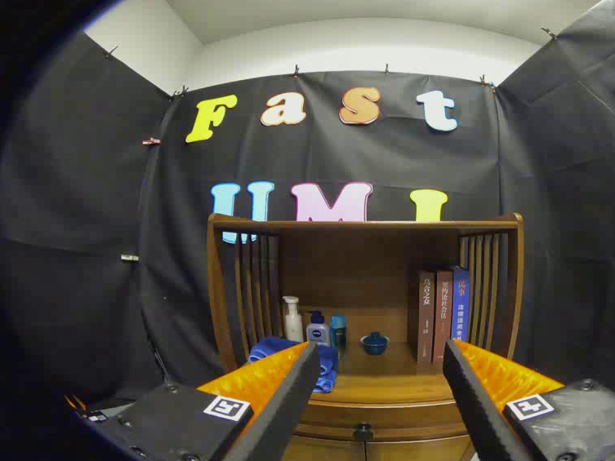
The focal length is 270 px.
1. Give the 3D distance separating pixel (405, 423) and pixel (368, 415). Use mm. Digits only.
78
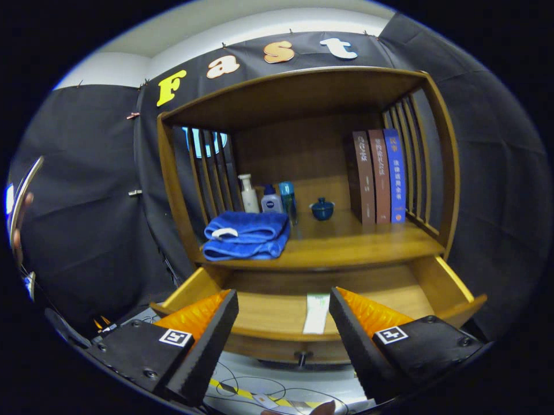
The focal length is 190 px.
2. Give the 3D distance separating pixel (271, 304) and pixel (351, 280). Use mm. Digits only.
187
